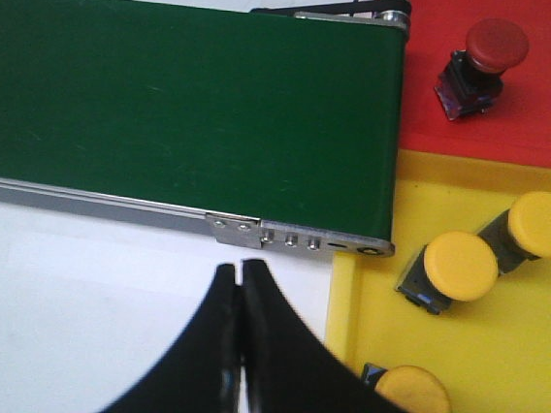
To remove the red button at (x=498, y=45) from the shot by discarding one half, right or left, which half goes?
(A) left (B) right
B

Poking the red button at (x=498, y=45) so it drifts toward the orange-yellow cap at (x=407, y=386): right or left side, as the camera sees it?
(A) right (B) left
A

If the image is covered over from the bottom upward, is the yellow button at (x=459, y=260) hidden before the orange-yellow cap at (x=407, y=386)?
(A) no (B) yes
A

